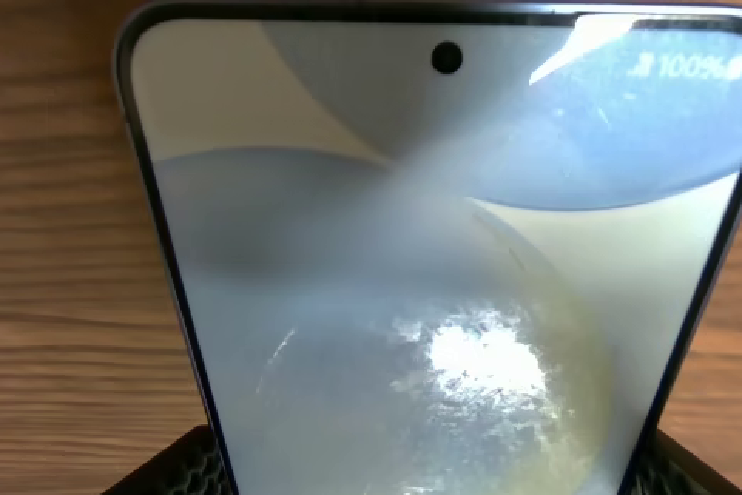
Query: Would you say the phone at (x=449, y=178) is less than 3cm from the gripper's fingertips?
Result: No.
